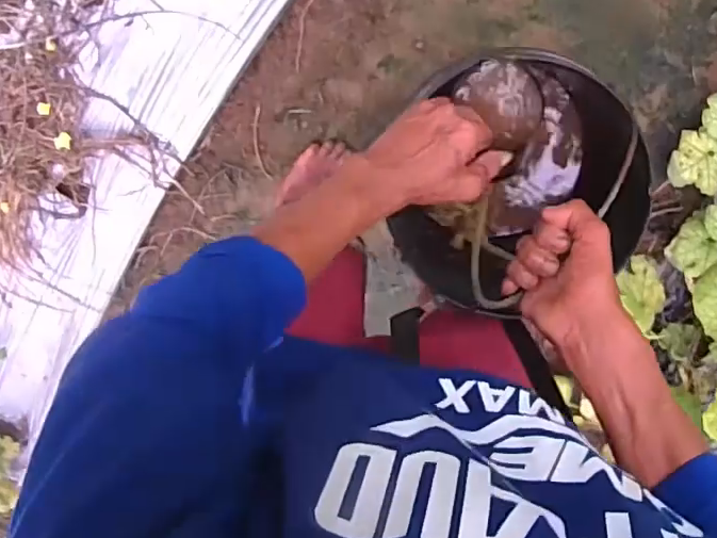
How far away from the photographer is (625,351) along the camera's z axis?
0.455m

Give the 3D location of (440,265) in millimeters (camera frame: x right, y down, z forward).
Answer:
(98, -4, 789)

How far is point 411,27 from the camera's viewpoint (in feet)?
3.796

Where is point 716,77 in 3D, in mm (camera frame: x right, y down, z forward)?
(695, -359, 1093)

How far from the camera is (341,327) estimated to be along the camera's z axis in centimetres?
64.0

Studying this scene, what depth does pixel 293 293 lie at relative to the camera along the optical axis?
468mm

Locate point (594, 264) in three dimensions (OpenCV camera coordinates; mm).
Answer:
(179, -1, 478)

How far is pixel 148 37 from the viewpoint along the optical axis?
106.3 cm

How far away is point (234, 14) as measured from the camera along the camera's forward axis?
3.511ft

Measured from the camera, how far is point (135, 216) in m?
1.245

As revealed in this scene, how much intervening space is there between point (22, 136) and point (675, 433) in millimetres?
1136

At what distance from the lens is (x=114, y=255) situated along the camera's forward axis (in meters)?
1.281

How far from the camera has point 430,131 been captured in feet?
1.789

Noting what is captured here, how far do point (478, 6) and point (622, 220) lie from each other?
2.074 ft
